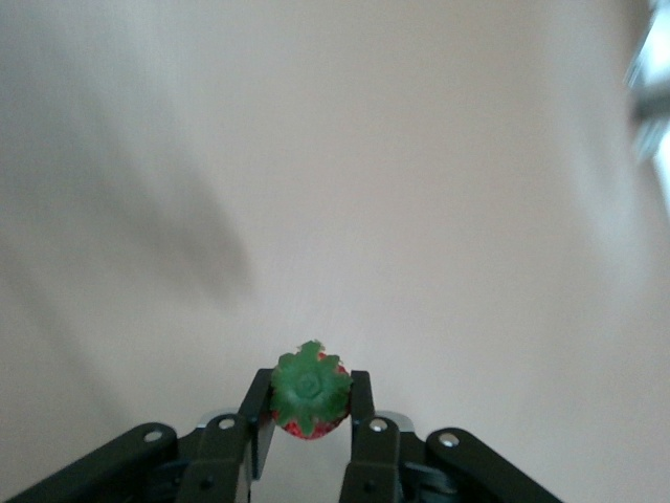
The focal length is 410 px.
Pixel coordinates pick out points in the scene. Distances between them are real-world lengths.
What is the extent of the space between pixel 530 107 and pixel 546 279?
0.14m

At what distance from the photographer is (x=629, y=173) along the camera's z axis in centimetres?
34.7

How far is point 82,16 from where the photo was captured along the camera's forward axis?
0.21 metres

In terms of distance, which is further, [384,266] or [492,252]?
[492,252]

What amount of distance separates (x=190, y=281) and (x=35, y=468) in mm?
132

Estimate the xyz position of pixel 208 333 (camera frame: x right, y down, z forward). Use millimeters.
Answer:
(-79, 47, 247)

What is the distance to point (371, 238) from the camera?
0.903 ft

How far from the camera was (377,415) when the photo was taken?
12.5 centimetres

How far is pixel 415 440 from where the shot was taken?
0.389 feet

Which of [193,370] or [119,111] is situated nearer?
[119,111]

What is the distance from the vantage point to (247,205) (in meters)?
0.25

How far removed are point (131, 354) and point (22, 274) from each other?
0.231 feet

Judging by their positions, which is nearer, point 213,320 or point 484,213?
point 213,320

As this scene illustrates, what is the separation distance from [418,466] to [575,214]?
298 mm

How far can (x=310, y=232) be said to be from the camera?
26.1 cm

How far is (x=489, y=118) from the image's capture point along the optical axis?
0.30 meters

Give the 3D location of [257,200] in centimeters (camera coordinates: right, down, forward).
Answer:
(-5.0, -3.4, 24.8)
